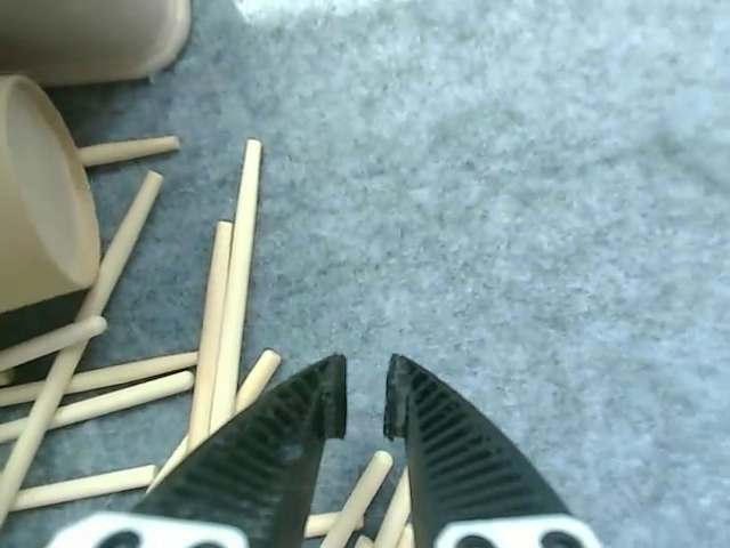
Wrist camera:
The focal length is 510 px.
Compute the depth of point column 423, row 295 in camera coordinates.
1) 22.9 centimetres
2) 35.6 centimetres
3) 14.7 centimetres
3
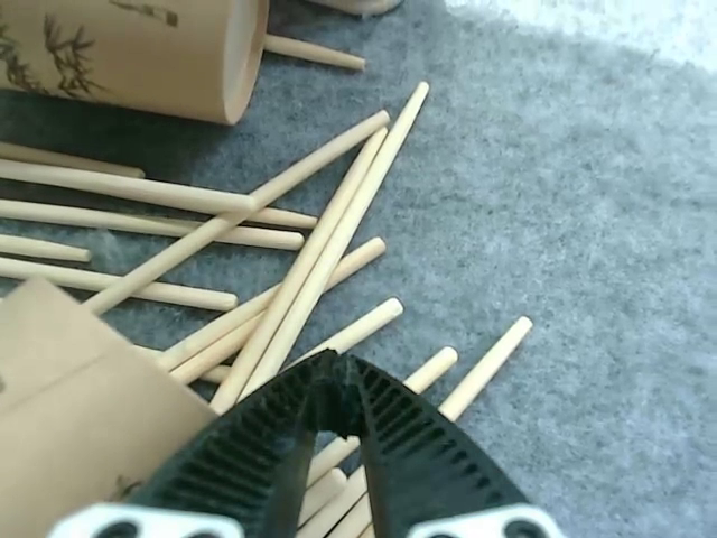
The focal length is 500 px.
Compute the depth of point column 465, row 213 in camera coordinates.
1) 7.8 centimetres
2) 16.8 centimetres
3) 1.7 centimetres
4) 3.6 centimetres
2
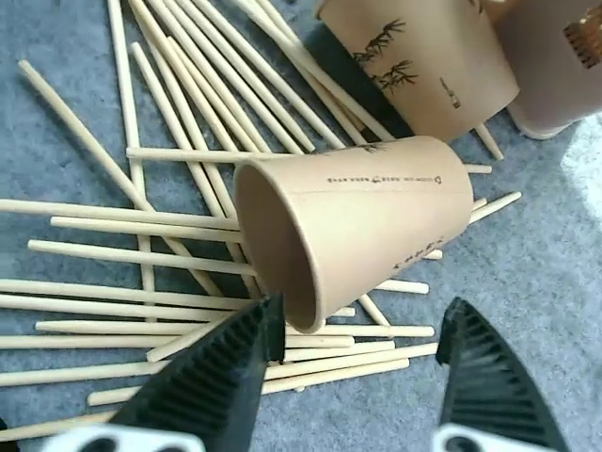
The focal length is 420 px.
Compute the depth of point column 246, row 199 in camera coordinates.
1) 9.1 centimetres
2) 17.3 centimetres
2
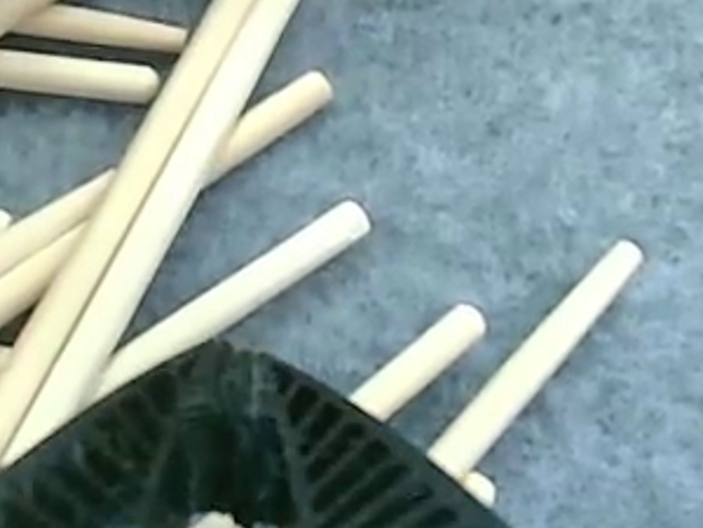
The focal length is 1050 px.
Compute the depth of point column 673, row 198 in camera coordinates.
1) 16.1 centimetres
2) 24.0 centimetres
1
